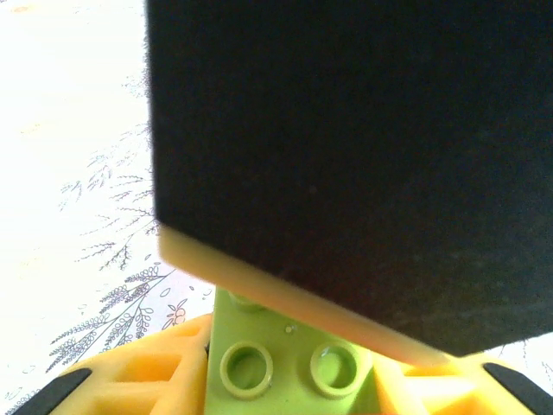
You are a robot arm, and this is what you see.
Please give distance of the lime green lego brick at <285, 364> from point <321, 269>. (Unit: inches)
Close to 1.9in.
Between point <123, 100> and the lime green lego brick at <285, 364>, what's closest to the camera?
That's the lime green lego brick at <285, 364>.
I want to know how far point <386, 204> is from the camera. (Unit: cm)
2.5cm.
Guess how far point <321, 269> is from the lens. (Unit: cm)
I'd say 3.0cm.
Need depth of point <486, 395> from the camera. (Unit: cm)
Around 5.4cm.
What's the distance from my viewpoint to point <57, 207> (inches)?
8.9in, roughly.
